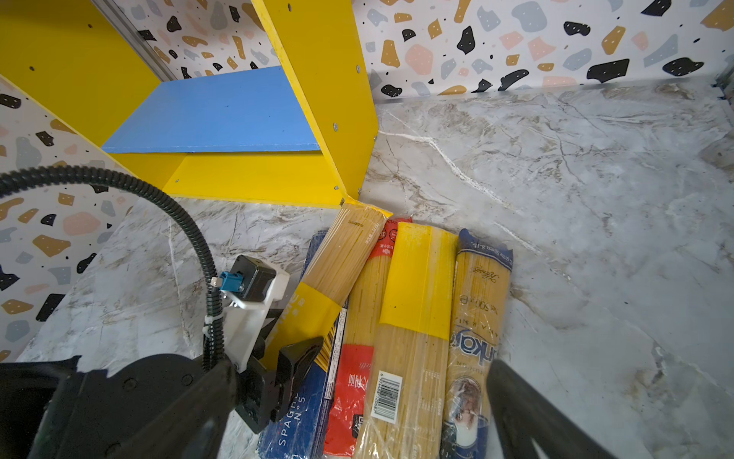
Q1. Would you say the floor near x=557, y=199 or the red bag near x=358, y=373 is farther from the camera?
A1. floor

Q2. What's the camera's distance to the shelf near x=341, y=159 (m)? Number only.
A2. 0.39

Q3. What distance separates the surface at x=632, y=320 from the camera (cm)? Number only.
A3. 28

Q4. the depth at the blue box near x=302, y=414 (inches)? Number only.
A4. 11

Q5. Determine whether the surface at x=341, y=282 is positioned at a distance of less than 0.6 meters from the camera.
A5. yes

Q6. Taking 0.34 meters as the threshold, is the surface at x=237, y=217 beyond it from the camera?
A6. yes

